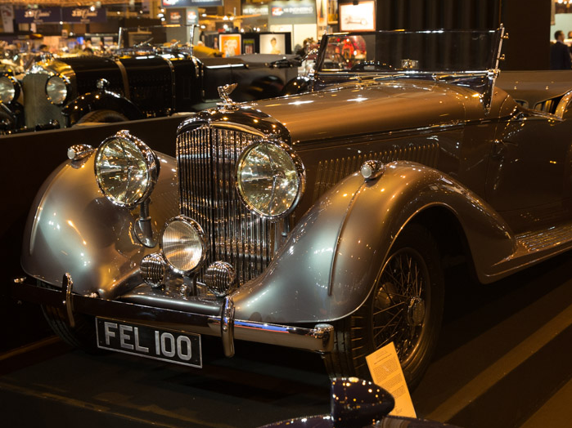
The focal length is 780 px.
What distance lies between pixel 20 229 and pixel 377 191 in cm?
165

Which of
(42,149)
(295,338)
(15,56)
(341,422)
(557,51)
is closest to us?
(341,422)

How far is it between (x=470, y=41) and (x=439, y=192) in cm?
142

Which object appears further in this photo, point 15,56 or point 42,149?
point 15,56

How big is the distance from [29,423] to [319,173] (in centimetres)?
138

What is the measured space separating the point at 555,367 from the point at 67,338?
1958 mm

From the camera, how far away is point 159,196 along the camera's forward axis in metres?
3.45

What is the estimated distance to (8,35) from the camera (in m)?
21.6

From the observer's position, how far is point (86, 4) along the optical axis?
114 ft

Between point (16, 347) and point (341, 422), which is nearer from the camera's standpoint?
point (341, 422)

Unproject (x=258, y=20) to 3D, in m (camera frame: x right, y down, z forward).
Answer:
(-1.09, -7.81, 31.20)

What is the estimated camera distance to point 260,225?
9.49 feet

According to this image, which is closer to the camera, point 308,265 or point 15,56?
point 308,265

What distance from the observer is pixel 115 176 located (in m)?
3.11

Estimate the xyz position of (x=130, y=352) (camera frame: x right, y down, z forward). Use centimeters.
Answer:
(-54, 48, 274)

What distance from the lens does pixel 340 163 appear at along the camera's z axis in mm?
3018

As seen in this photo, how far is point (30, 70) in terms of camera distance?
27.0 feet

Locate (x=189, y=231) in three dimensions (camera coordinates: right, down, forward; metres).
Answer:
(-0.35, 0.06, 2.82)

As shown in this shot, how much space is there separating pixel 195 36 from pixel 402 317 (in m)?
11.5

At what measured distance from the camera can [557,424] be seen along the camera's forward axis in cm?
285

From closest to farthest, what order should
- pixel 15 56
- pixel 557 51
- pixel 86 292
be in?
pixel 86 292 → pixel 557 51 → pixel 15 56

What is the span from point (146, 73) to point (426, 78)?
4.94 meters

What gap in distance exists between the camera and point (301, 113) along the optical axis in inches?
117
